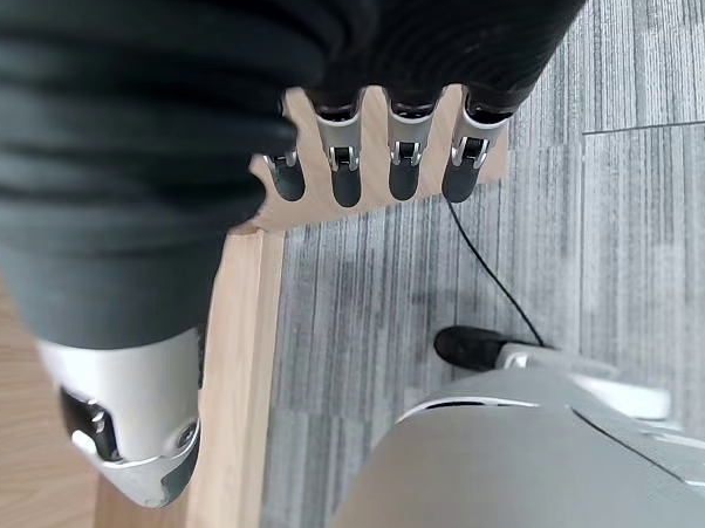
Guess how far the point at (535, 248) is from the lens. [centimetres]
60.2 centimetres
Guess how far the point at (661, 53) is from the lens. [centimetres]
59.7 centimetres
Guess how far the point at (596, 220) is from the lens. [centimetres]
58.4 centimetres
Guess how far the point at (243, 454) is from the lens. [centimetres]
63.2 centimetres
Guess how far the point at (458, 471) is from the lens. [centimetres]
13.3 centimetres
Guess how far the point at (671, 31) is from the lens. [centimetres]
59.7 centimetres
